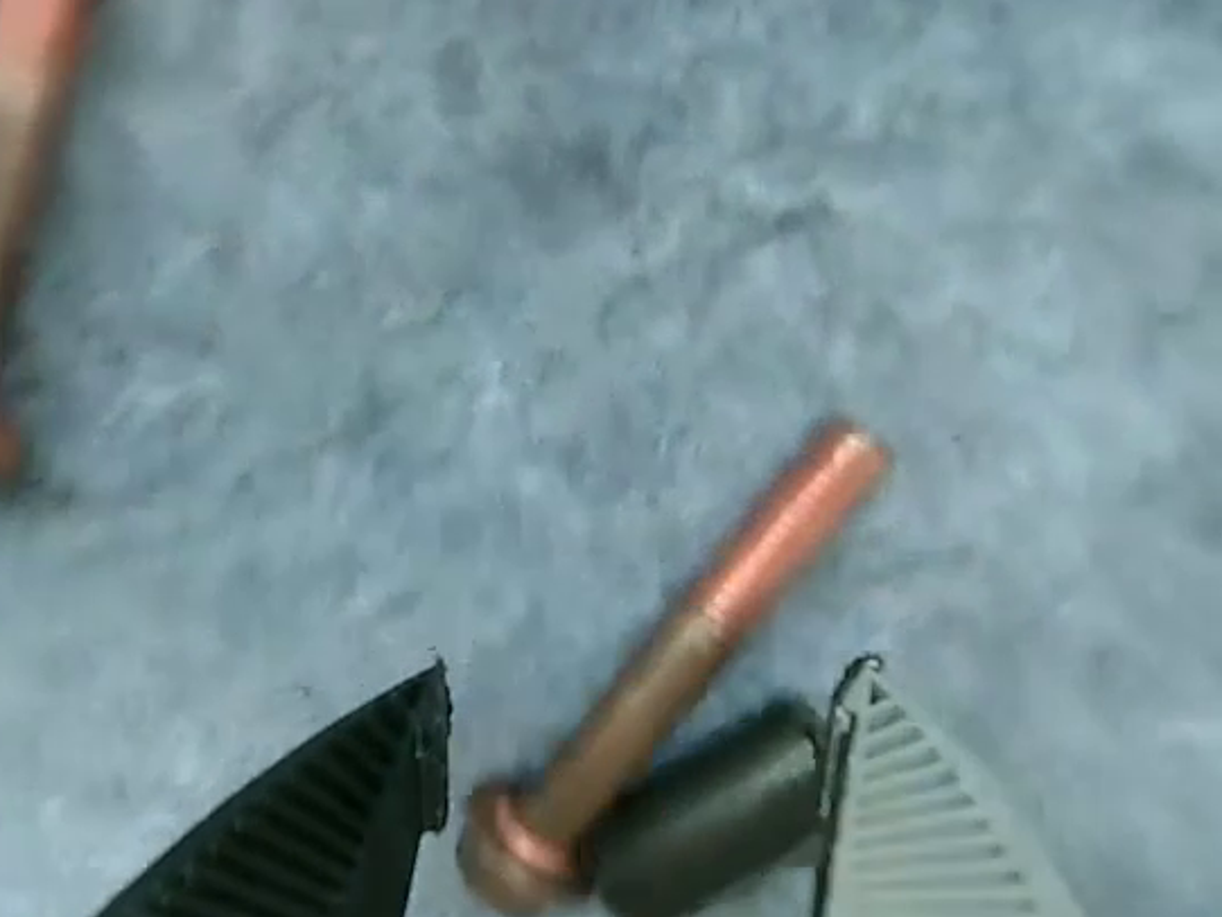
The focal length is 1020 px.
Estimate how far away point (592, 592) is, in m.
0.13
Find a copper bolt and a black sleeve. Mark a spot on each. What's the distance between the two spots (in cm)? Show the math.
Copper bolt: pixel (690, 656), depth ~ 12.9 cm
Black sleeve: pixel (712, 821), depth ~ 13.1 cm
Difference in the image plane ~ 2.2 cm
Depth difference = 13.1 - 12.9 = 0.2 cm
Straight-line distance = sqrt(difference in the image plane**2 + depth difference**2) = sqrt(2.2**2 + 0.2**2) = 2.2 cm
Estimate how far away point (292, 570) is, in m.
0.13
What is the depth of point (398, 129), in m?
0.11
